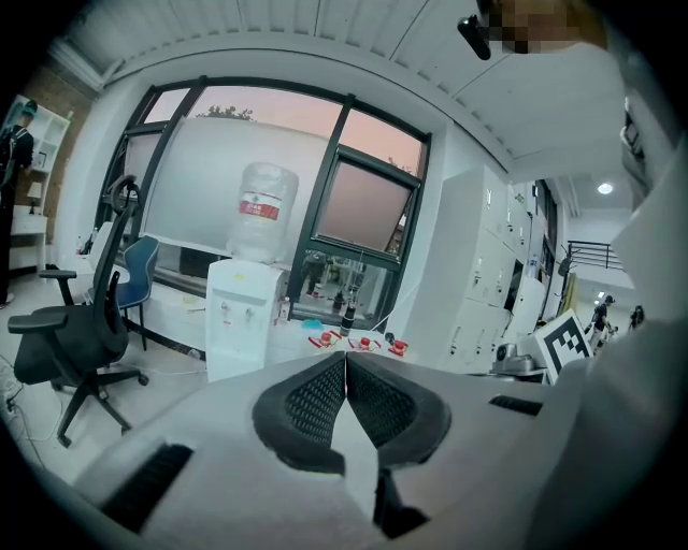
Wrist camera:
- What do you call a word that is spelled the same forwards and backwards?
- A palindrome
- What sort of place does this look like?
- An indoor office or lab
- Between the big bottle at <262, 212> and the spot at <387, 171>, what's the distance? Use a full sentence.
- A straight line from the big bottle at <262, 212> to the spot at <387, 171> would be 1.21 meters long.
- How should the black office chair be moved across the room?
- Roll it gently, avoiding the cables on the floor
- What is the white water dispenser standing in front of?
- The white water dispenser is standing in front of a large window.
